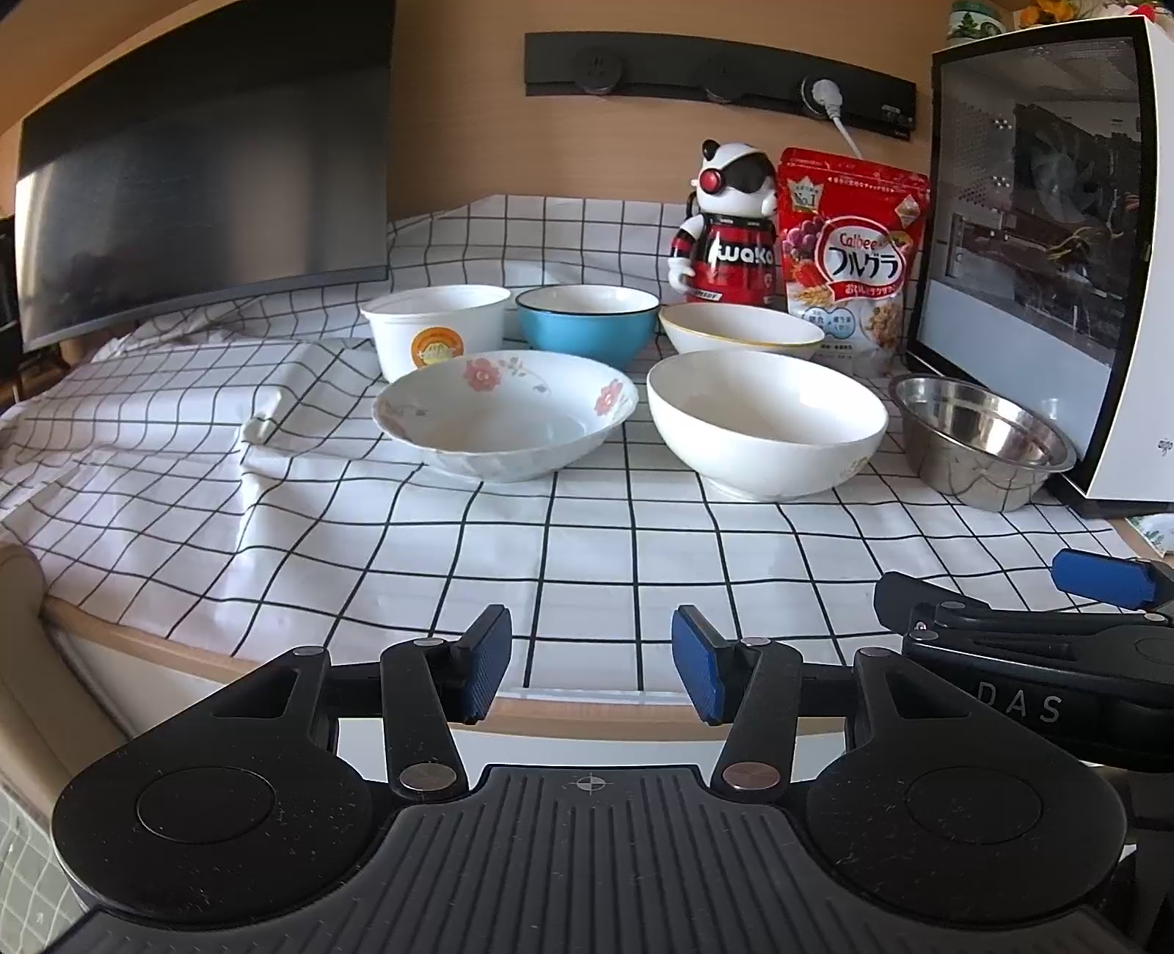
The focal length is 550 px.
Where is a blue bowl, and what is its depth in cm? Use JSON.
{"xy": [588, 319], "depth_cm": 45.8}
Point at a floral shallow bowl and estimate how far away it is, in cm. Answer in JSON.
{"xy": [506, 421], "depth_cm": 43.2}
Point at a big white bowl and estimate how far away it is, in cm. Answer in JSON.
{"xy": [767, 421], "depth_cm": 40.8}
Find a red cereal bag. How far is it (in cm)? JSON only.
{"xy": [851, 257], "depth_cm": 52.2}
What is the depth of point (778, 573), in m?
0.28
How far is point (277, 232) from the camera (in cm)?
51.8
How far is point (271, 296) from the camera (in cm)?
61.2
